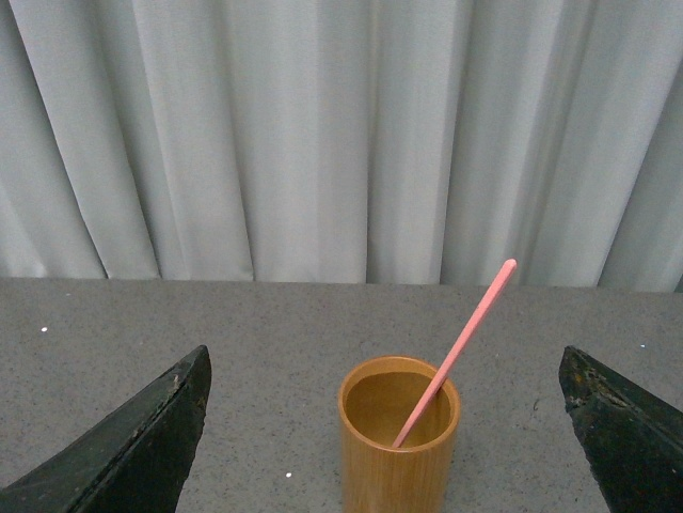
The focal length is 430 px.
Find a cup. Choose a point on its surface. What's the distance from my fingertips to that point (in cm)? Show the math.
Where the fingertips would meet: at (375, 357), depth: about 10.0 cm
Cup: at (385, 480), depth: about 27.2 cm
Ahead = object depth - fingertip depth = 27.2 - 10.0 = 17.2 cm
Right of the fingertips: about 2.0 cm
Down from the fingertips: about 11.8 cm
Distance = sqrt(ahead^2 + right^2 + down^2) = sqrt(17.2^2 + 2.0^2 + 11.8^2) = 21.0 cm
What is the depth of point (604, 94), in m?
0.53
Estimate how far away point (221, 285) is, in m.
0.63
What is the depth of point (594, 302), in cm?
59.7
